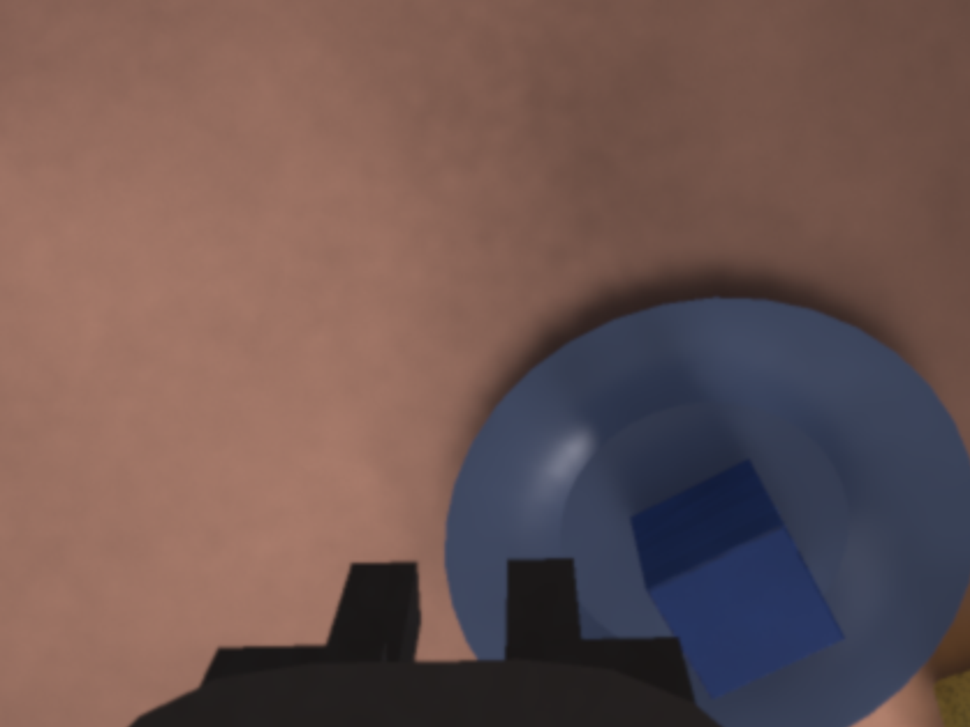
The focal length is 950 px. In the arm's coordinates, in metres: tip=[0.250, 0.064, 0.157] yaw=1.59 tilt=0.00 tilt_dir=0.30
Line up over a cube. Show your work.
Cube: at (730, 579)
Spot straight below the gripper: (490, 317)
Offset right in the image ≈ 0.060 m
Offset up in the image ≈ -0.059 m
Image right, in the arm's axes = (cos(yaw), sin(yaw)) = (cos(1.59), sin(1.59)) = (-0.019, 1.000)
Image up, in the arm's axes = (-sin(yaw), cos(yaw)) = (-1.000, -0.019)
Move = offset right × image right + offset up × image up = 0.060 × (-0.019, 1.000) + (-0.059) × (-1.000, -0.019) = (0.058, 0.061) m
Goal = tip + move = (0.250, 0.064) + (0.058, 0.061) = (0.308, 0.125) m
Distance to move = √(0.058² + 0.061²) = 0.084 m
Lined up to begin with (within 0.02 m)? 0.084 ≥ 0.02, so no
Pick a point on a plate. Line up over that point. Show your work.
Plate: at (695, 422)
Spot straight below the gripper: (490, 317)
Offset right in the image ≈ 0.057 m
Offset up in the image ≈ -0.032 m
Image right, in the arm's axes = (cos(yaw), sin(yaw)) = (cos(1.59), sin(1.59)) = (-0.019, 1.000)
Image up, in the arm's axes = (-sin(yaw), cos(yaw)) = (-1.000, -0.019)
Move = offset right × image right + offset up × image up = 0.057 × (-0.019, 1.000) + (-0.032) × (-1.000, -0.019) = (0.031, 0.058) m
Goal = tip + move = (0.250, 0.064) + (0.031, 0.058) = (0.281, 0.122) m
Distance to move = √(0.031² + 0.058²) = 0.066 m
Lined up to begin with (within 0.02 m)? 0.066 ≥ 0.02, so no
